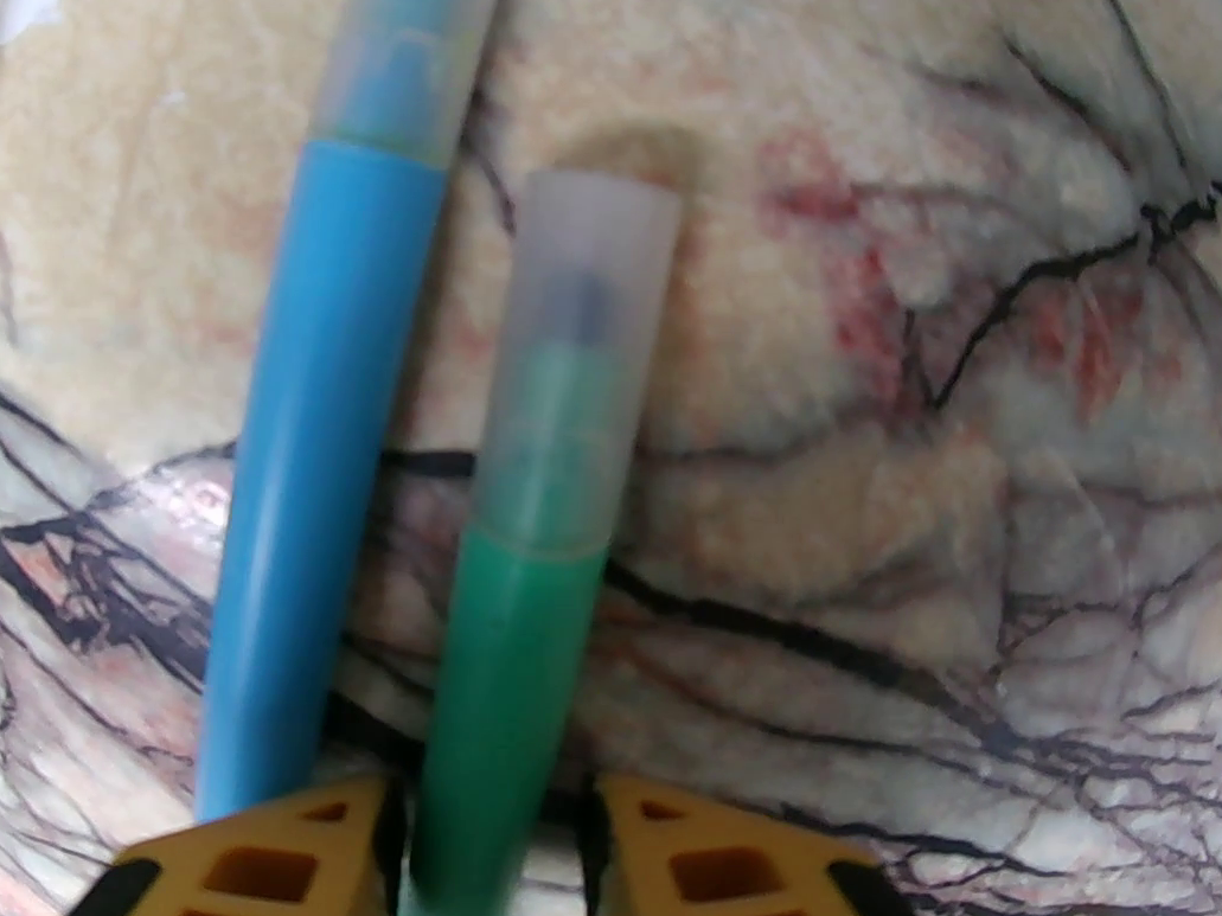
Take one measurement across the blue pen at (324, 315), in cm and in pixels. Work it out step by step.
Physical size ≈ 1.4 cm
Edge pixels: (268, 301), (407, 336)
Size in the image = √((407 − 268)² + (336 − 301)²) = 143 px
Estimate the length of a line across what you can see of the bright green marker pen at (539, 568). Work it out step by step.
Physical size ≈ 1.4 cm
Edge pixels: (460, 554), (600, 579)
Size in the image = √((600 − 460)² + (579 − 554)²) = 142 px
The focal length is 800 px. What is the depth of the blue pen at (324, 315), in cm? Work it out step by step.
Depth = focal length × physical size / size in the image = 800 × 1.4 / 143 = 7.8 cm
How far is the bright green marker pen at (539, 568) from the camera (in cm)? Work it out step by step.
Depth = focal length × physical size / size in the image = 800 × 1.4 / 142 = 7.9 cm
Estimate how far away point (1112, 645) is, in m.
0.080
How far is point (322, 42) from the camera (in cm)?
8.3
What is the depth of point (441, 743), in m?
0.080
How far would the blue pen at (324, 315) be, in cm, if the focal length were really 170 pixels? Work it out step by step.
Depth = focal length × physical size / size in the image = 170 × 1.4 / 143 = 1.7 cm
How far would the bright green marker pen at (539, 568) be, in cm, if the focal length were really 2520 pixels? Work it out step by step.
Depth = focal length × physical size / size in the image = 2520 × 1.4 / 142 = 24.8 cm
